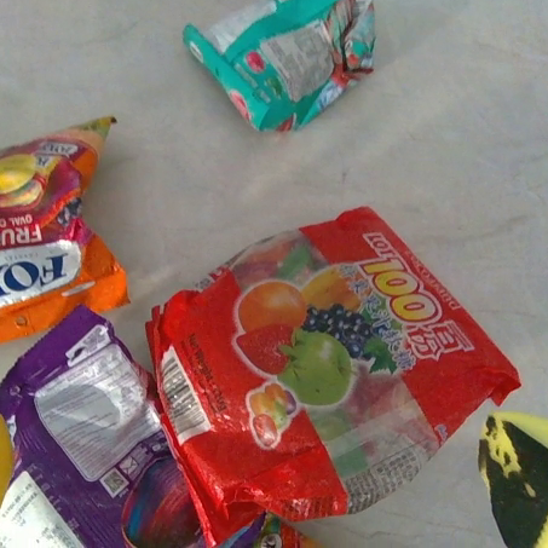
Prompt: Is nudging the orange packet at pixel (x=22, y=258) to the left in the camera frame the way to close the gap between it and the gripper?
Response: No.

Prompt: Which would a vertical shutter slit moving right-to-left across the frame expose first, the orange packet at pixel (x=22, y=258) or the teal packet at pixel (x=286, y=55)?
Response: The teal packet.

